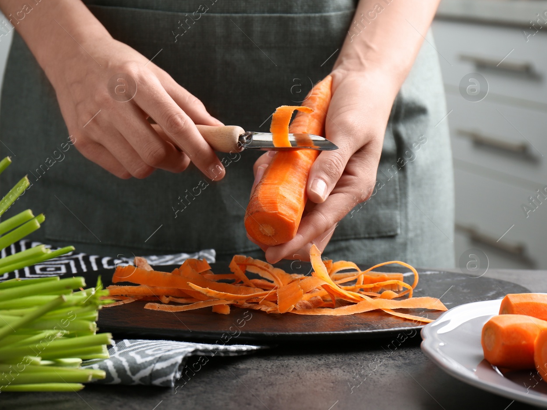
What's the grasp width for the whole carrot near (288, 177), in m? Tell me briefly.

Something like 0.039 meters.

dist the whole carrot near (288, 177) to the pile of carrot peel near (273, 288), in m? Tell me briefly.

approx 0.104 meters

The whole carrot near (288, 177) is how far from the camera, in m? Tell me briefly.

0.956 meters or so.

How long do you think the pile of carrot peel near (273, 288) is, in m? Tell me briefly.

0.299 meters end to end.

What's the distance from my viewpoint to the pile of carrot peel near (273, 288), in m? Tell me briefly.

Roughly 0.936 meters.

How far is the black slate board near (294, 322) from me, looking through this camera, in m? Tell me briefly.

Depth: 0.866 meters.

